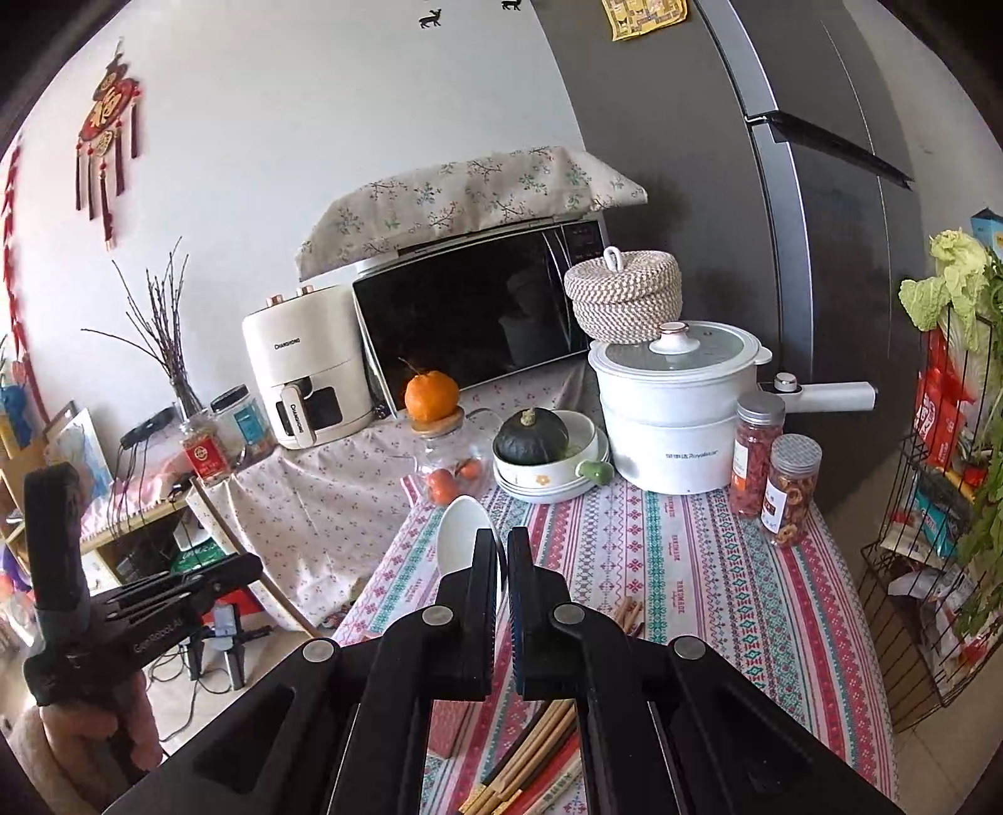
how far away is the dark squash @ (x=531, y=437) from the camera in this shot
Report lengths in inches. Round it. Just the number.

20

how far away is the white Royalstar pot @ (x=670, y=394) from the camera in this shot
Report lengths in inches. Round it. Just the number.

15

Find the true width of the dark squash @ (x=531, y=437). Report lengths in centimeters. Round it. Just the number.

10

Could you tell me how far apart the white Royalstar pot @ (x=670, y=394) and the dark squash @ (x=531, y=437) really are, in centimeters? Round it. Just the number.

19

